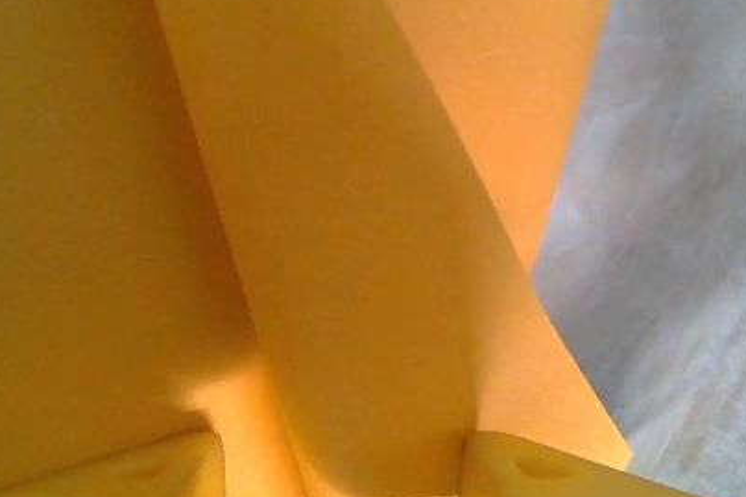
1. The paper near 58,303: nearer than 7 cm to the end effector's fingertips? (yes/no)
yes
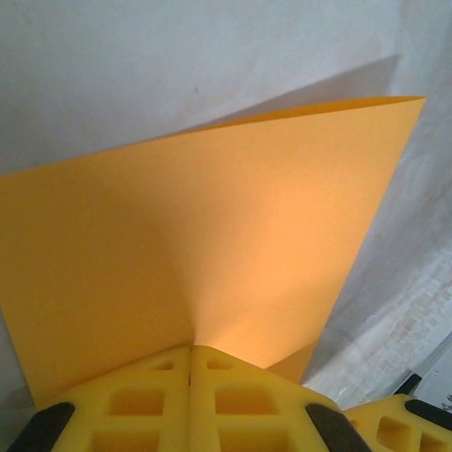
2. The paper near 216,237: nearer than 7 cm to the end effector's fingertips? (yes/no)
yes
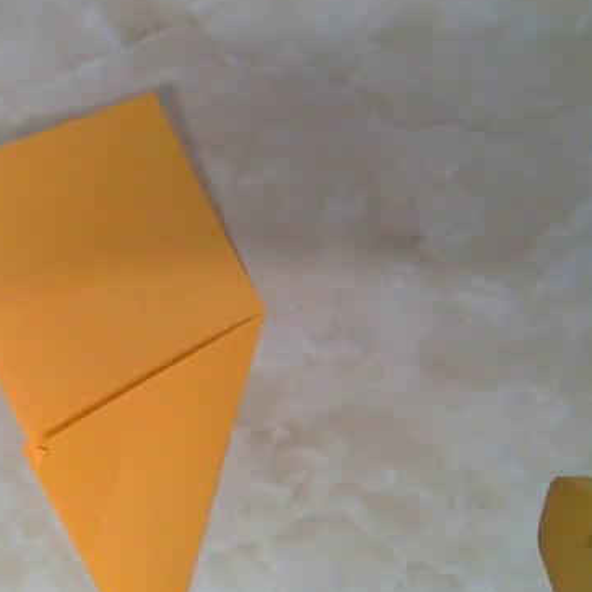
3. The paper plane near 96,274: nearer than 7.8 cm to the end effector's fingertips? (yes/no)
no
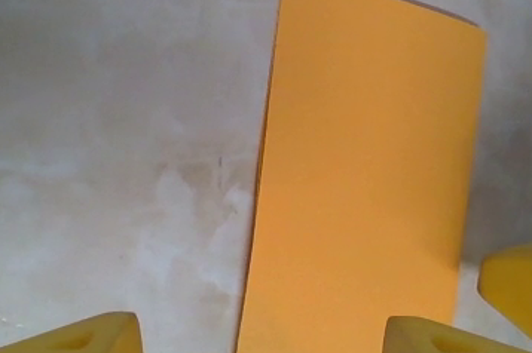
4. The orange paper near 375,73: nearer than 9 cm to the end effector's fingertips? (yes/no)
no
